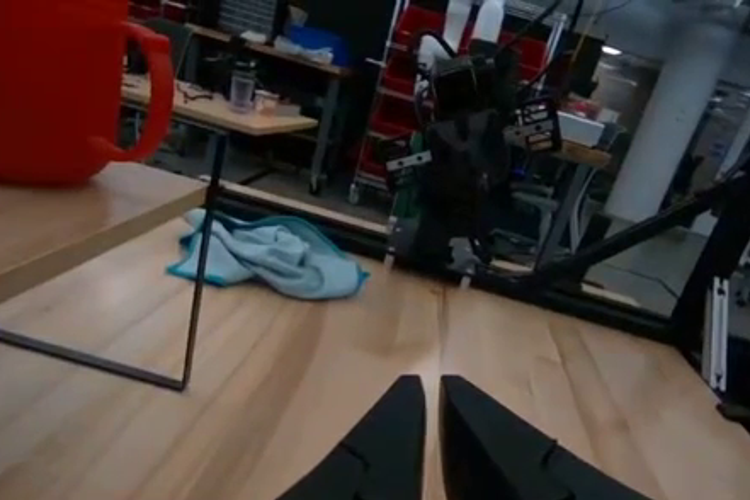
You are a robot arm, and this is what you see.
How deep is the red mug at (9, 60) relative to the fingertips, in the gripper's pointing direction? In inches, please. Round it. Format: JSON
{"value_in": 6}
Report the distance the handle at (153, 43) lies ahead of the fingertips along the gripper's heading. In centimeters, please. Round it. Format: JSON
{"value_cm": 16}
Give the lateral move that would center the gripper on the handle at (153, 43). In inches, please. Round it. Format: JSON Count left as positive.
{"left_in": 4}
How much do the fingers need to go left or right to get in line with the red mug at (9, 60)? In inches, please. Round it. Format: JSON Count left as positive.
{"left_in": 6}
